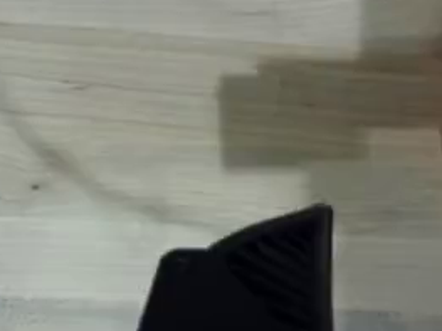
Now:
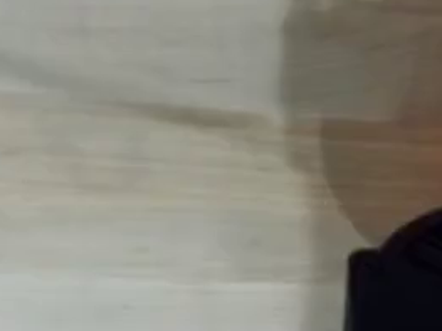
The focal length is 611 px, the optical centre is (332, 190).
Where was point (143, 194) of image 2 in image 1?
[198, 132]
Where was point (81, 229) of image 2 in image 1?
[141, 170]
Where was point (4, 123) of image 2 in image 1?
[79, 60]
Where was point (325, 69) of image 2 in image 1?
[363, 1]
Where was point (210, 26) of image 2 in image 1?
out of view
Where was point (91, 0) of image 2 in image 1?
out of view
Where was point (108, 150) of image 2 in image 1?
[168, 86]
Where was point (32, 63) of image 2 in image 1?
out of view
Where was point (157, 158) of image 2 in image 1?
[211, 95]
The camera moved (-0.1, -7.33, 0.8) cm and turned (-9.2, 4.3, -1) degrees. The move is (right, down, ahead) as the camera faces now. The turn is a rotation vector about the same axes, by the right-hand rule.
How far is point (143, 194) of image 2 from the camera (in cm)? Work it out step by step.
Same point in image 1: (198, 132)
Lens distortion: small
Corrected for the turn = (198, 132) rotated by (9.2, -4.3, 1) degrees = (146, 25)
Parallax in y = 25 − 194 = -169 px
Pixels from centre = 25 − 190 = -165 px
Depth = (focal length × move down − pixels from centre × move ahead) / parallax = (611 × (-7.33) − (-165) × 0.8) / (-169) = (-4478.63 − (-132)) / (-169) = -4346.63 / (-169) = 25.7 cm
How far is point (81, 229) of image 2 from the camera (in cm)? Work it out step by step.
Same point in image 1: (141, 170)
Lens distortion: small
Corrected for the turn = (141, 170) rotated by (9.2, -4.3, 1) degrees = (86, 64)
Parallax in y = 64 − 229 = -165 px
Pixels from centre = 64 − 190 = -126 px
Depth = (focal length × move down − pixels from centre × move ahead) / parallax = (611 × (-7.33) − (-126) × 0.8) / (-165) = (-4478.63 − (-100.8)) / (-165) = -4377.83 / (-165) = 26.5 cm
